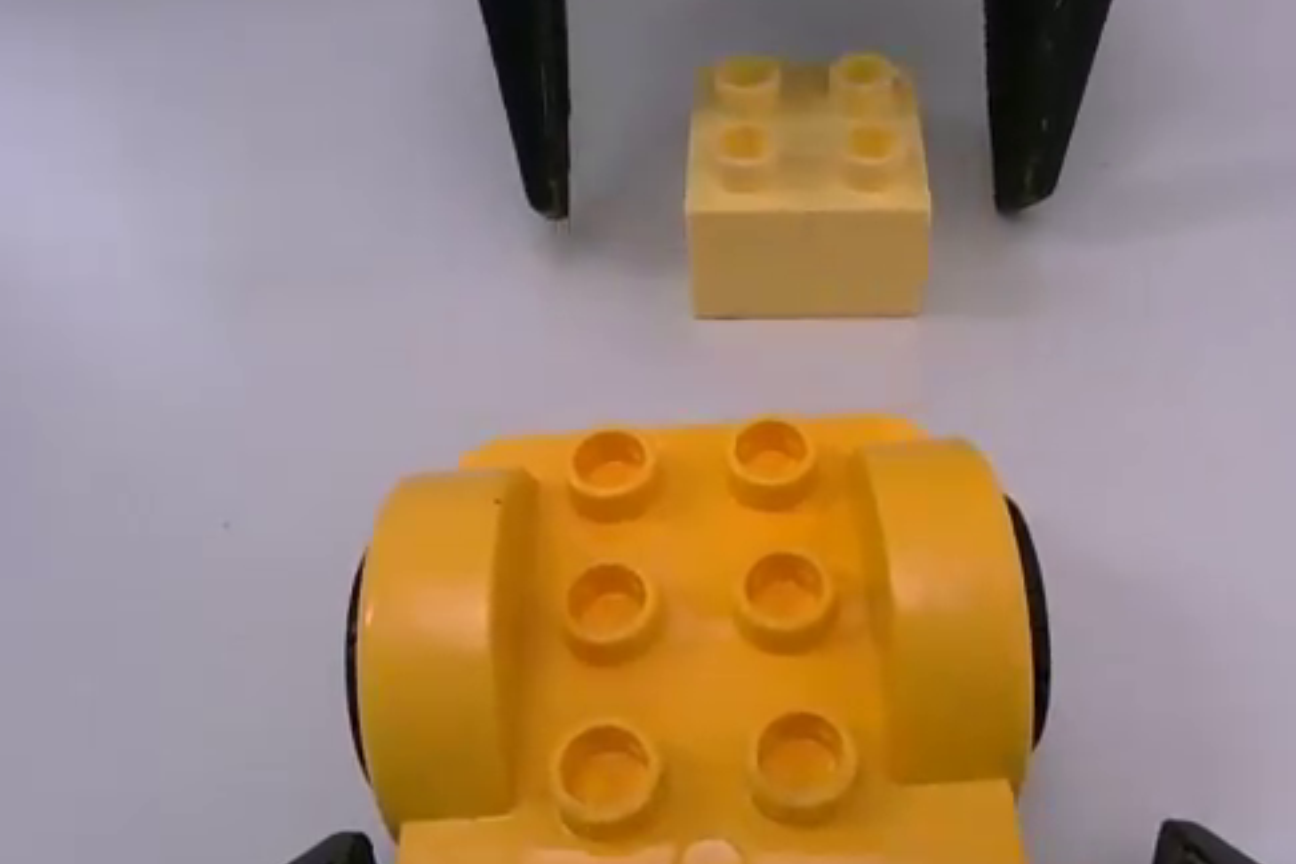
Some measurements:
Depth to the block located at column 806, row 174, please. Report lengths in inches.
around 5.4 inches
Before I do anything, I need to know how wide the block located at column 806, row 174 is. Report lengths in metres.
around 0.031 metres
